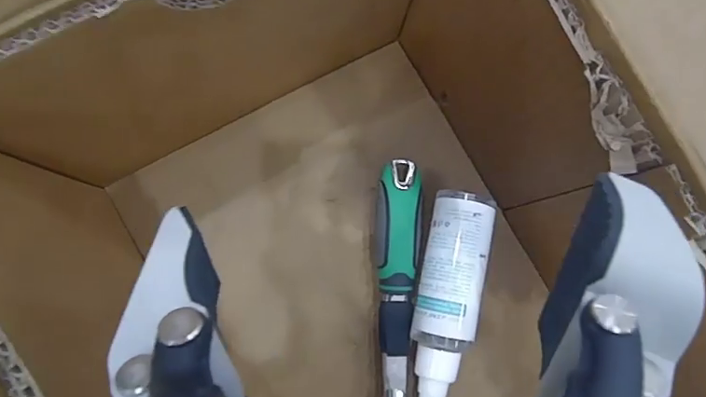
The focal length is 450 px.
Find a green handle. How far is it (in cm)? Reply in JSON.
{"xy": [398, 198], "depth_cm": 28.7}
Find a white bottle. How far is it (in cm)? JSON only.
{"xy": [461, 225], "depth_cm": 27.7}
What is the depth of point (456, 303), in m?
0.266
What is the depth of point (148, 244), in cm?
27.3
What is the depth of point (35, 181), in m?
0.203
